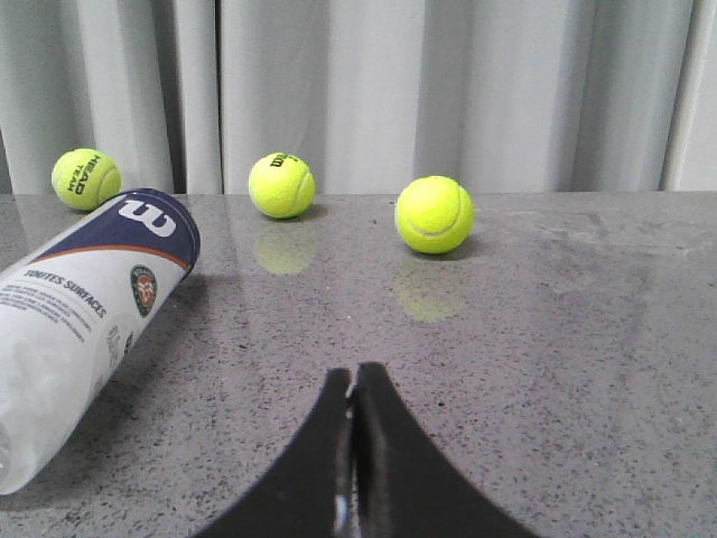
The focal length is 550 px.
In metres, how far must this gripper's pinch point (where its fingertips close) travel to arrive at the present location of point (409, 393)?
0.178

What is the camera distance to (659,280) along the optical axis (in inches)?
16.47

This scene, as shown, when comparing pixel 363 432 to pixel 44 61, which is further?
pixel 44 61

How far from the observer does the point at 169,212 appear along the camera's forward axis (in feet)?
1.199

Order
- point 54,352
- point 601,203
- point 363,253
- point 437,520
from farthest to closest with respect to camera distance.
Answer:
point 601,203 → point 363,253 → point 54,352 → point 437,520

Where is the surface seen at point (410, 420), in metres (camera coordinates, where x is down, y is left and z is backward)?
(0.027, -0.009, -0.089)

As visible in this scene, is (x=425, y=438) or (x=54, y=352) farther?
(x=54, y=352)

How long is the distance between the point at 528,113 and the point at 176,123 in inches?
16.23

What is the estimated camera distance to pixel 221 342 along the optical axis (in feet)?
1.112

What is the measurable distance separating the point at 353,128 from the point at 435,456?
1.985 feet

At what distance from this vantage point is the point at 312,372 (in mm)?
306

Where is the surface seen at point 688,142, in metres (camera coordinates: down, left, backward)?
(-0.130, -0.384, -0.640)

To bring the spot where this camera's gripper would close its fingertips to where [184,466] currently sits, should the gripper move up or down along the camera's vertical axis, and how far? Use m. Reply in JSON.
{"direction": "down", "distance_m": 0.059}

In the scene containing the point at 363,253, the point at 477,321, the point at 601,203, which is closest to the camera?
the point at 477,321

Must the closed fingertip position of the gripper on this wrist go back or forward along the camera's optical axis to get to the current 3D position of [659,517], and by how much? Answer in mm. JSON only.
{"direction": "forward", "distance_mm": 96}

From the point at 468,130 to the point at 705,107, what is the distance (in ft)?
0.850

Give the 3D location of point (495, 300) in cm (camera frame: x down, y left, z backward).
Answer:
(3.2, -9.9, -39.0)

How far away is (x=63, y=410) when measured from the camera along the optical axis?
8.79 inches

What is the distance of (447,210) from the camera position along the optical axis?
0.443 meters

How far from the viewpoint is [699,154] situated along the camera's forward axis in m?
0.645

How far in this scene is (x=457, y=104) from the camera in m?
0.660

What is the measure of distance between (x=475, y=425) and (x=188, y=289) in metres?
0.240

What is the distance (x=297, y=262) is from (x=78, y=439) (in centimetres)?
23.0

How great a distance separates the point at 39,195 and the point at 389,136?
41.9cm

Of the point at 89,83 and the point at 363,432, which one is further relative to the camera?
the point at 89,83

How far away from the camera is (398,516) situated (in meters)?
0.064

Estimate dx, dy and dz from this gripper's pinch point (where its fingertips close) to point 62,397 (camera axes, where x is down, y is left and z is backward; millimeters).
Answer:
(25, 120, -107)
